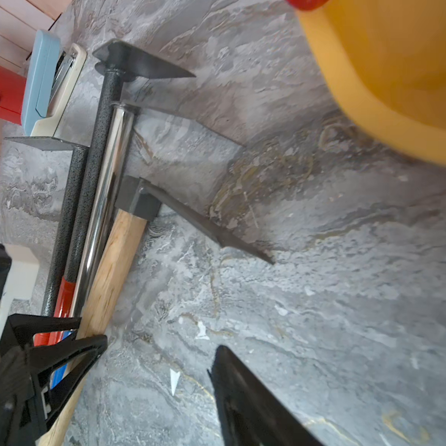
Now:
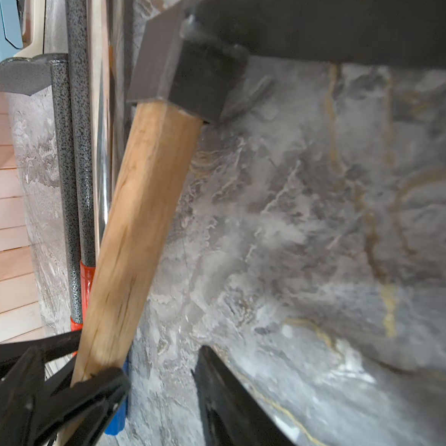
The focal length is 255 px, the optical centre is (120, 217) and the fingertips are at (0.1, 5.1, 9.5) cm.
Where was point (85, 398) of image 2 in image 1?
[85, 345]
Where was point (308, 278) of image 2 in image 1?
[191, 294]
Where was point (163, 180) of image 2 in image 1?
[130, 244]
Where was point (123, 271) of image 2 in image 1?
[108, 285]
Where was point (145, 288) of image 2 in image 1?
[117, 295]
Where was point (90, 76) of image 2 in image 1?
[101, 166]
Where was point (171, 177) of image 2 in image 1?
[134, 242]
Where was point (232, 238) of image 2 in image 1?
[163, 273]
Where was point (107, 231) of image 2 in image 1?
[101, 264]
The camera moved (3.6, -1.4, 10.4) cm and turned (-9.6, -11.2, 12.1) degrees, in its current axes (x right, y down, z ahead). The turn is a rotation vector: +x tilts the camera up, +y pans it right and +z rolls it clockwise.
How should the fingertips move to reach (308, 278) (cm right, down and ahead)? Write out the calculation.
In image 1: (191, 294)
Lens distortion: small
Corrected for the turn = (191, 294) rotated by (9.6, 11.2, -12.1) degrees = (256, 231)
Disparity in x = 256 - 308 = -52 px
Pixels from centre = 256 - 120 = 136 px
Depth = (focal length × move right - pixels from centre × move ahead) / disparity = (255 × 3.6 - 136 × 10.4) / (-52) = (918 - 1414.4) / (-52) = -496.4 / (-52) = 9.5 cm
Right of the camera ≈ 7.0 cm
Down from the camera ≈ 2.1 cm
From the fingertips = (right, down, depth) - fingertips = (7.0, 2.1, 9.5) - (0.1, 5.1, 9.5) = (6.9, -3.0, 0.0) cm
Is that point where the fingertips would close? no
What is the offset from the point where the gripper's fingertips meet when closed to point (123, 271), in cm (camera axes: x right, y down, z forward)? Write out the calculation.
In image 1: (108, 285)
Lens distortion: small
Corrected for the turn = (108, 285) rotated by (9.6, 11.2, -12.1) degrees = (167, 237)
Disparity in x = 167 - 123 = 44 px
Pixels from centre = 167 - 120 = 47 px
Depth = (focal length × move right - pixels from centre × move ahead) / disparity = (255 × 3.6 - 47 × 10.4) / 44 = (918 - 488.8) / 44 = 429.2 / 44 = 9.8 cm
Right of the camera ≈ 0.1 cm
Down from the camera ≈ 1.9 cm
From the fingertips = (right, down, depth) - fingertips = (0.1, 1.9, 9.8) - (0.1, 5.1, 9.5) = (0.0, -3.2, 0.3) cm
Is that point where the fingertips would close? no
